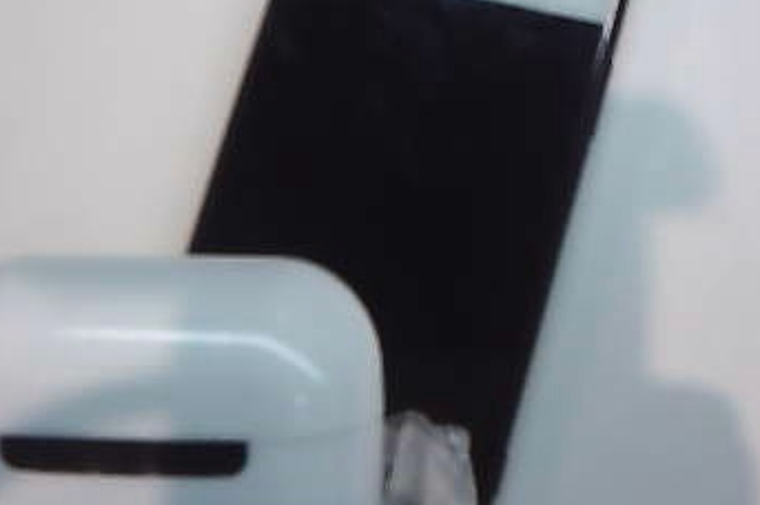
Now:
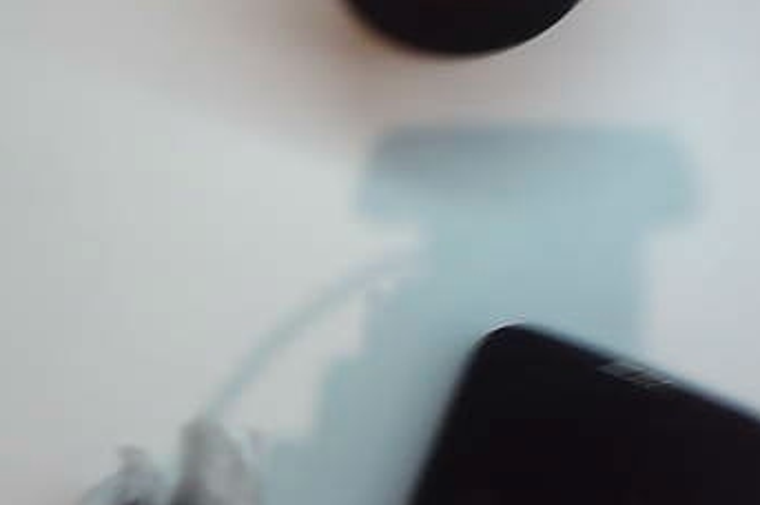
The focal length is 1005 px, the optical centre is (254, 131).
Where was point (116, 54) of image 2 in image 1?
out of view
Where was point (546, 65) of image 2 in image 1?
out of view
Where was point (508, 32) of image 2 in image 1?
out of view
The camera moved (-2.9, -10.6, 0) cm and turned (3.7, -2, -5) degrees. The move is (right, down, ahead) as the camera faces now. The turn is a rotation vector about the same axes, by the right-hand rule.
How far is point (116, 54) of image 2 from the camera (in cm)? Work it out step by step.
Match in image 1: out of view, so can't triangulate
Depth ≈ 33.2 cm
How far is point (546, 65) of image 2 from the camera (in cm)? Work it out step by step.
Match in image 1: out of view, so can't triangulate
Depth ≈ 29.0 cm
